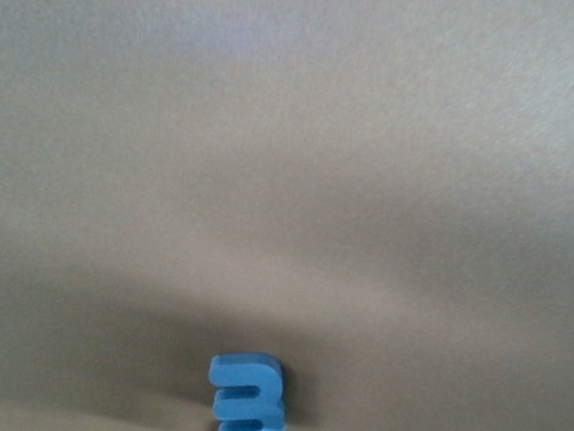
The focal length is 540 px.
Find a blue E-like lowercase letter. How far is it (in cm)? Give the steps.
Location: (247, 401)
Edge pixels: (212, 405), (284, 402)
Span in the image = √((284 - 212)² + (405 - 402)²) = 72 px
Actual span ≈ 2.4 cm
Distance = focal length × actual span / span in the image = 540 × 2.4 / 72 = 18.0 cm
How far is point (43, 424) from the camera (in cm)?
18.9
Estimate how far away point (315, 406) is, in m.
0.19
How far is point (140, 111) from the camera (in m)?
0.15
